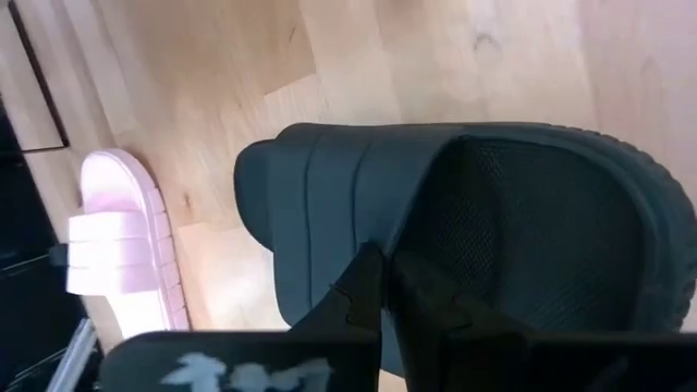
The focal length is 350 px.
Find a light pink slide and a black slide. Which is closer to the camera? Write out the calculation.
Light pink slide: at (122, 260), depth: about 29.4 cm
Black slide: at (570, 192), depth: about 10.9 cm
Comparison: 10.9 < 29.4
Answer: black slide
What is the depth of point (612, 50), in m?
0.16
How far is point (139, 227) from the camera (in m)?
0.30
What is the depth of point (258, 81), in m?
0.24
